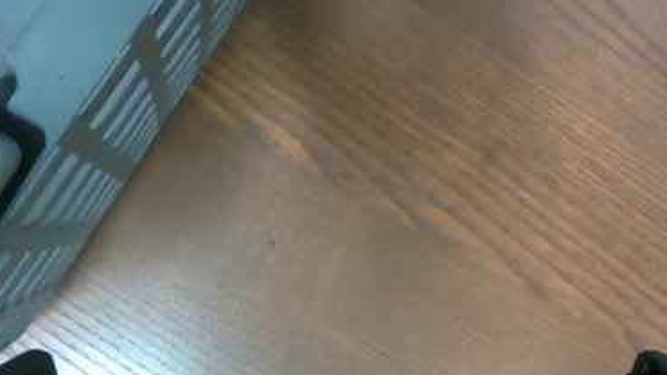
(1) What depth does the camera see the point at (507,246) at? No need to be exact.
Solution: Relative to the camera, the point at (507,246) sits at a depth of 0.40 metres.
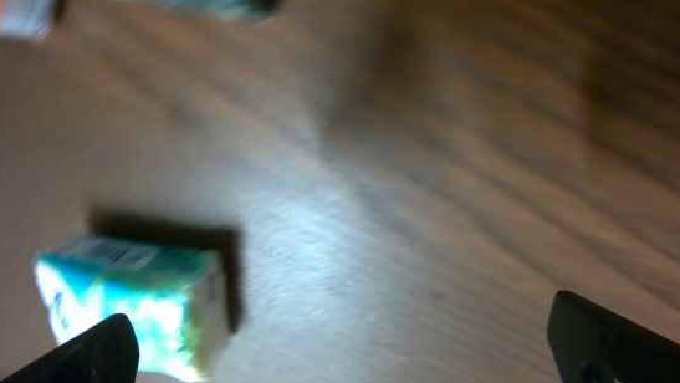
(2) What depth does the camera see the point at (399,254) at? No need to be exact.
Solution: Relative to the camera, the point at (399,254) sits at a depth of 0.16 metres.
